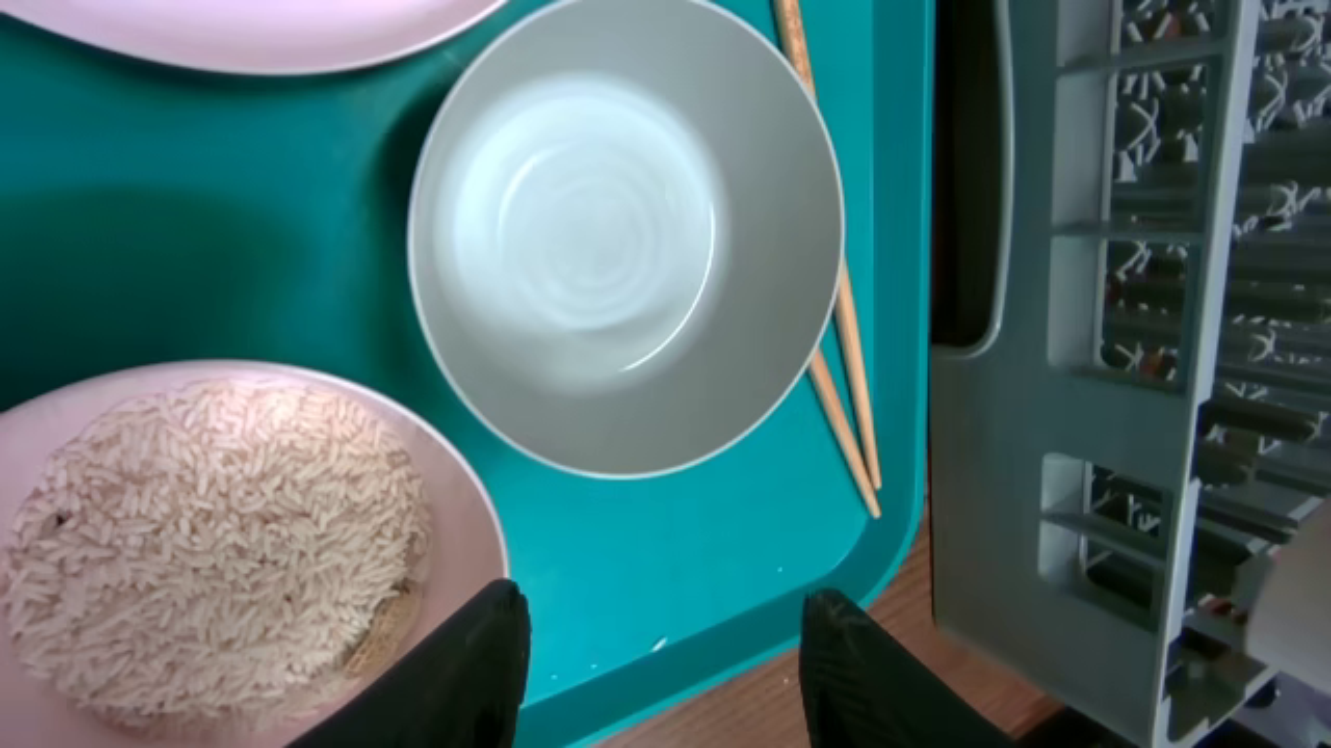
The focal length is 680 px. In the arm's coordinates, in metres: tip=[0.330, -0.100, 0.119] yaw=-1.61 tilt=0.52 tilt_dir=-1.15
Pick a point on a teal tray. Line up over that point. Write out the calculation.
Teal tray: at (204, 188)
Spot straight below the gripper: (516, 449)
Error right in the image ≈ -0.061 m
Error up in the image ≈ 0.061 m
Image right, in the arm's axes = (cos(yaw), sin(yaw)) = (cos(-1.61), sin(-1.61)) = (-0.039, -0.999)
Image up, in the arm's axes = (-sin(yaw), cos(yaw)) = (0.999, -0.039)
Move = error right · image right + error up · image up = -0.061 · (-0.039, -0.999) + 0.061 · (0.999, -0.039) = (0.063, 0.059) m
Goal = tip + move = (0.330, -0.100) + (0.063, 0.059) = (0.393, -0.041) m
Distance to move = √(0.063² + 0.059²) = 0.086 m
Lined up before moving (within 0.02 m)? 0.086 ≥ 0.02, so no
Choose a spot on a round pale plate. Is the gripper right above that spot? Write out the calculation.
Round pale plate: at (38, 426)
Spot straight below the gripper: (516, 449)
Error right in the image ≈ -0.092 m
Error up in the image ≈ 0.012 m
Image right, in the arm's axes = (cos(yaw), sin(yaw)) = (cos(-1.61), sin(-1.61)) = (-0.039, -0.999)
Image up, in the arm's axes = (-sin(yaw), cos(yaw)) = (0.999, -0.039)
Move = error right · image right + error up · image up = -0.092 · (-0.039, -0.999) + 0.012 · (0.999, -0.039) = (0.016, 0.091) m
Goal = tip + move = (0.330, -0.100) + (0.016, 0.091) = (0.346, -0.009) m
Distance to move = √(0.016² + 0.091²) = 0.092 m
Lined up (within 0.02 m)? 0.092 ≥ 0.02, so no
